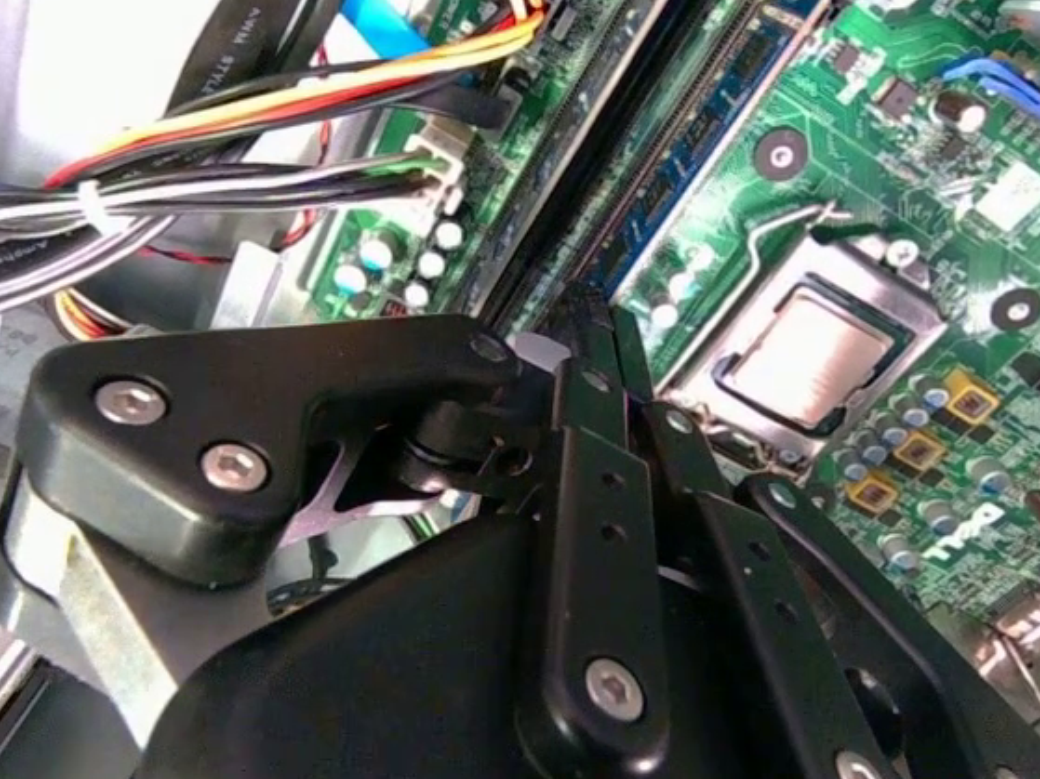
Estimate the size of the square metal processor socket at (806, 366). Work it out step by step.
Actual span ~ 3.2 cm
Edges: (769, 410), (850, 315)
Span in pixels = sqrt((850 - 769)**2 + (410 - 315)**2) = 125 px
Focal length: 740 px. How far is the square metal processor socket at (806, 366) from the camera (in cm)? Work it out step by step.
Distance from the camera = focal length * actual span / span in pixels = 740 * 3.2 / 125 = 18.9 cm
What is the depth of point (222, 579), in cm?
7.4
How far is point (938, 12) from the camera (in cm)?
14.8
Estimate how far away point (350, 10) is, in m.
0.118
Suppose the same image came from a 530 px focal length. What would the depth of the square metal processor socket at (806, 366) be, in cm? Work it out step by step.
Distance from the camera = focal length * actual span / span in pixels = 530 * 3.2 / 125 = 13.6 cm
